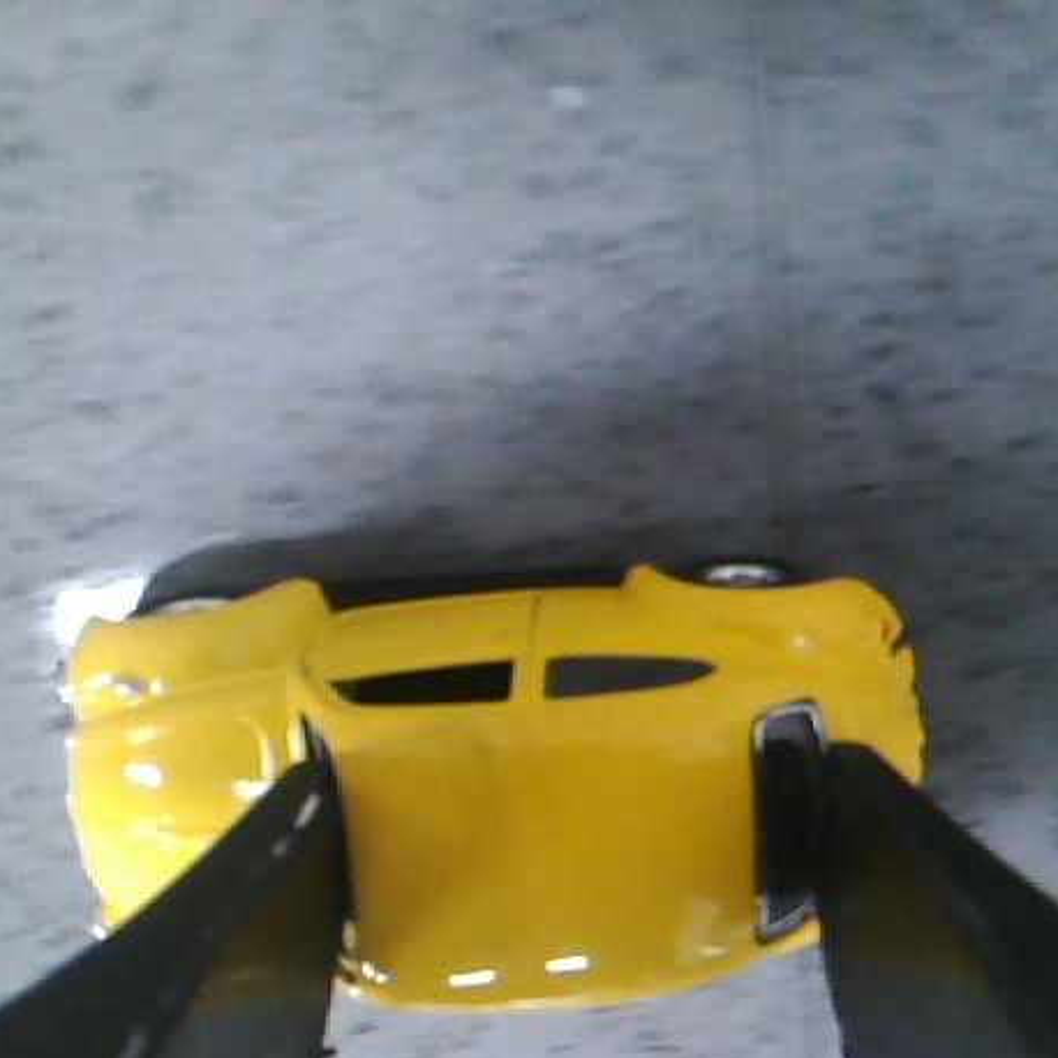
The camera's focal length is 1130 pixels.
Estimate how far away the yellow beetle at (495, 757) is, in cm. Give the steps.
Real size ≈ 4.3 cm
Edges: (489, 586), (505, 1006)
Apparent size = √((505 − 489)² + (1006 − 586)²) = 420 px
Distance = focal length × real size / apparent size = 1130 × 4.3 / 420 = 11.6 cm
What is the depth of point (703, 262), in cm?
13.7
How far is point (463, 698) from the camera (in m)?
0.115
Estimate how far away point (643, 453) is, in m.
0.142
